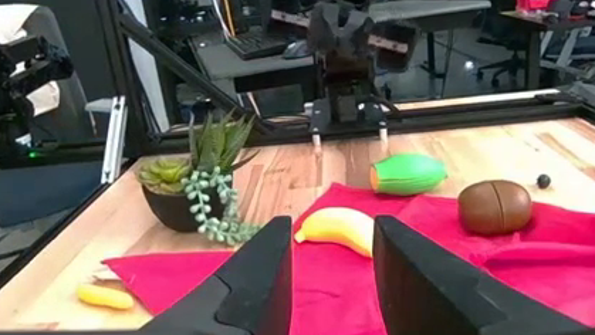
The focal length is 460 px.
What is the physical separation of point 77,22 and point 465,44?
111.31 inches

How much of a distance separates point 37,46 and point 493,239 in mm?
910

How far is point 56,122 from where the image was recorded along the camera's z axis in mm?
1790

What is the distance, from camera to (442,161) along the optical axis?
0.62 metres

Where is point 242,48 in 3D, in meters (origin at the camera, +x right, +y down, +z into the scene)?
(-0.163, -0.349, 1.340)

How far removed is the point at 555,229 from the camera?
40.9cm

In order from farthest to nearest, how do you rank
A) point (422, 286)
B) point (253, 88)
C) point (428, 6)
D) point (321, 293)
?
1. point (428, 6)
2. point (253, 88)
3. point (321, 293)
4. point (422, 286)

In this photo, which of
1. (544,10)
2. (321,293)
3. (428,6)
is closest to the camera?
(321,293)

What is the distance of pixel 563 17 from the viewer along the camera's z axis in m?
2.22

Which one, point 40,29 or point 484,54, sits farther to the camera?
point 484,54

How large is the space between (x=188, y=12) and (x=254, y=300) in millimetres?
3857

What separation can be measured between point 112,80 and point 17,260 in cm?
34.1

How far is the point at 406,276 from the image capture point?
8.0 centimetres

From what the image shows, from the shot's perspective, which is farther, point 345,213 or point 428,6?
point 428,6

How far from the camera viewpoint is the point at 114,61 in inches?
28.46

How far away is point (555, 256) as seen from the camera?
376 millimetres

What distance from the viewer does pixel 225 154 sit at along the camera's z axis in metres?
0.50

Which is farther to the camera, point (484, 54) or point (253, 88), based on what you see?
point (484, 54)

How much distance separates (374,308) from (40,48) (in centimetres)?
89.3

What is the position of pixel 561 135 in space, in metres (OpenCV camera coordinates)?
(0.375, -0.045, 0.649)

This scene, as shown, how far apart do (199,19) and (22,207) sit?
2.52 m

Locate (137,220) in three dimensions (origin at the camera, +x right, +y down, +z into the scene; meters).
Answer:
(-0.194, 0.064, 0.556)

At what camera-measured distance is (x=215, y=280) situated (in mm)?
73
